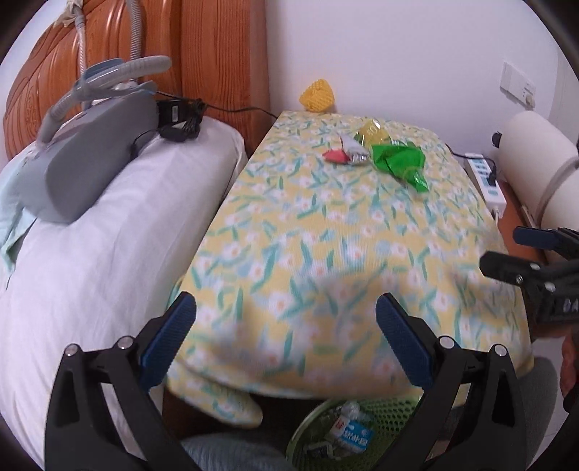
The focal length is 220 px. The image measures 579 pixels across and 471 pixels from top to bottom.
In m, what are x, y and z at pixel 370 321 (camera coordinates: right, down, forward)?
(0.066, 0.067, 0.159)

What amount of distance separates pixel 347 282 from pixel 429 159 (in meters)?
0.310

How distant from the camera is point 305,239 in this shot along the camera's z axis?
21.5 cm

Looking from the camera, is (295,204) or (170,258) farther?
(295,204)

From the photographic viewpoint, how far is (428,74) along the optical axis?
13.65 inches

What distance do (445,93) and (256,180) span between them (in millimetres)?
532

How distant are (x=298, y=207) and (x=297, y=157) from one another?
0.361 ft

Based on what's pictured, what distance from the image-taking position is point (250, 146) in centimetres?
41.0

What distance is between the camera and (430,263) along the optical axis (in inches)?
7.56

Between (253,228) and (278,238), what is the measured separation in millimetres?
29

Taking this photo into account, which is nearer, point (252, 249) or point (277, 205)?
point (252, 249)

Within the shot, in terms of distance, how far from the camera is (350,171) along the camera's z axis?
0.965 ft

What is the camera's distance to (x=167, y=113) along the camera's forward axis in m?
0.317

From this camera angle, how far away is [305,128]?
1.275 feet

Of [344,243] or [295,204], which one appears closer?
[344,243]

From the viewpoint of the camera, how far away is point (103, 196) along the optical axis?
7.93 inches

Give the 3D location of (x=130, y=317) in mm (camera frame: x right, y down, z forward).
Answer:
(-128, 66, 143)
